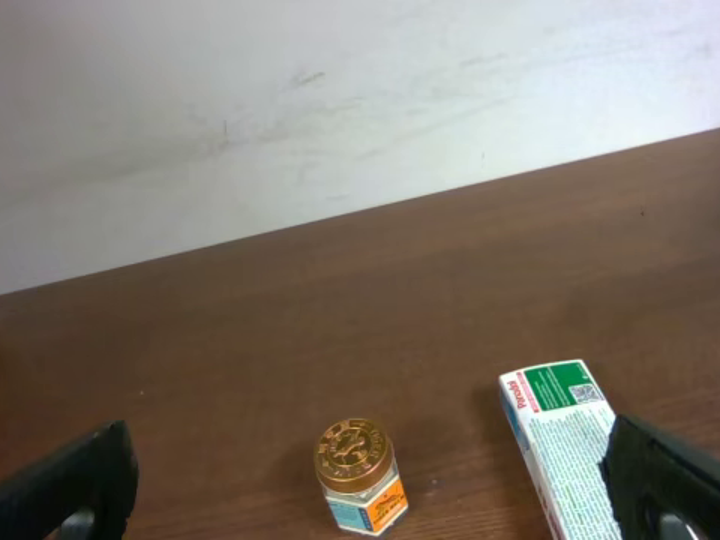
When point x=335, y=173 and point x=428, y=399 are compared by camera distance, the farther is point x=335, y=173.
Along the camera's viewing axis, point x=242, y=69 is 55.5 centimeters out.
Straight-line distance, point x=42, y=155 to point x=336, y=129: 35.8 centimeters.
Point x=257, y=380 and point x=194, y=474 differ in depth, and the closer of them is point x=194, y=474.
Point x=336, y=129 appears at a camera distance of 59.0 centimeters.
